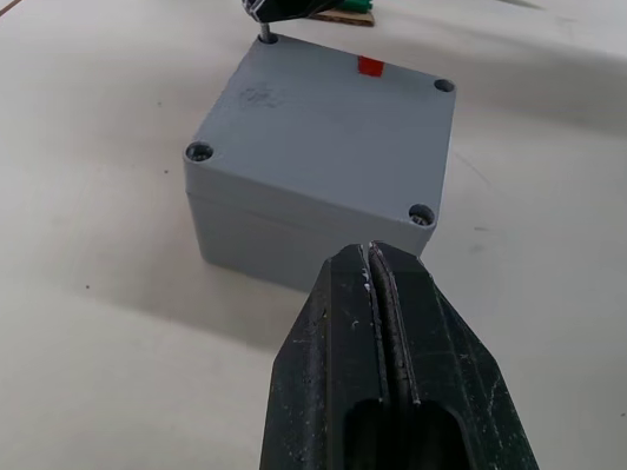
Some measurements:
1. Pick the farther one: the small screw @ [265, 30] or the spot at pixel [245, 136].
The small screw @ [265, 30]
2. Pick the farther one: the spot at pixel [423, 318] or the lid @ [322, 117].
The lid @ [322, 117]
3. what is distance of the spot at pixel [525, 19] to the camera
Approx. 30.4cm
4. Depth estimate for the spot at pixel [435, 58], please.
Approx. 26.4cm
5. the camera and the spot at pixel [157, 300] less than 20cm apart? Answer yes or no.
Yes
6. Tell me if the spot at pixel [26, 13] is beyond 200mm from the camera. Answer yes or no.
Yes
